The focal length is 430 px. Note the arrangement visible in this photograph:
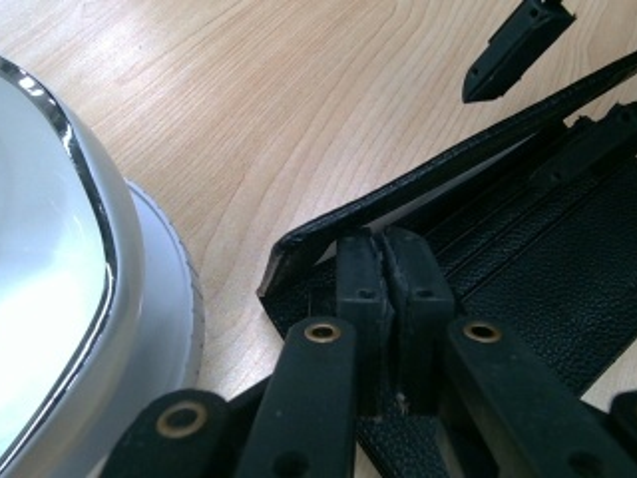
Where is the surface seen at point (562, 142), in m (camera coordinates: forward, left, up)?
(0.202, -0.117, 0.046)

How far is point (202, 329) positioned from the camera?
0.17 metres

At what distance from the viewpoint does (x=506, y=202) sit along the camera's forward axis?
19.5 centimetres

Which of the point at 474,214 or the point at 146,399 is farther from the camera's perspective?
the point at 474,214

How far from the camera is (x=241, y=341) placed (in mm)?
172

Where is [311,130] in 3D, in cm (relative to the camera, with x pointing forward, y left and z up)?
(22.3, 0.3, 5.6)

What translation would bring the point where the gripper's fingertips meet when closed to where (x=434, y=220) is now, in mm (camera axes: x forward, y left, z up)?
(75, -38, 16)

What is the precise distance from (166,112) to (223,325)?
0.12 metres

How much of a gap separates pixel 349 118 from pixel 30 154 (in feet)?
0.47

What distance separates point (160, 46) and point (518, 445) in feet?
0.87

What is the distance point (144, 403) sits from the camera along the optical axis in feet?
0.49

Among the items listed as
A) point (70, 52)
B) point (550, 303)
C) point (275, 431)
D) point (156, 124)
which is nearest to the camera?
point (275, 431)

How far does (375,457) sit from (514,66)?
14.8cm

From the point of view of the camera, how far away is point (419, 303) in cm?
7.6

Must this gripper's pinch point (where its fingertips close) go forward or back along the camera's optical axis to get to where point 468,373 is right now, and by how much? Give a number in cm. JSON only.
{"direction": "back", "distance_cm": 5.1}

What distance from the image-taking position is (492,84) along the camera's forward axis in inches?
6.33

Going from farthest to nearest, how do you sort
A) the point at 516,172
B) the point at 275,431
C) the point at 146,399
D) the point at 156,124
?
the point at 156,124, the point at 516,172, the point at 146,399, the point at 275,431

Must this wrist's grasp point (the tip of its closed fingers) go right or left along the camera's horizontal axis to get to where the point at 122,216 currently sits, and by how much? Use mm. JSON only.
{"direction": "left", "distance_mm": 64}

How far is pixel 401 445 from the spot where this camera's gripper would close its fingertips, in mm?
73

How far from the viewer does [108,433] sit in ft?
0.47

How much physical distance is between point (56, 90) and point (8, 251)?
0.11 metres

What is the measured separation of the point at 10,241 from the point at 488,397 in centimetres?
17.6

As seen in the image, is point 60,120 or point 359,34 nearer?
point 60,120

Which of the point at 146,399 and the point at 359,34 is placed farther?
the point at 359,34

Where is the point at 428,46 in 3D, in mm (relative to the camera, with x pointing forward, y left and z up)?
(256, -66, 115)

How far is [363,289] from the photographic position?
8.1cm

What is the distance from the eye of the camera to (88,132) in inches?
4.54
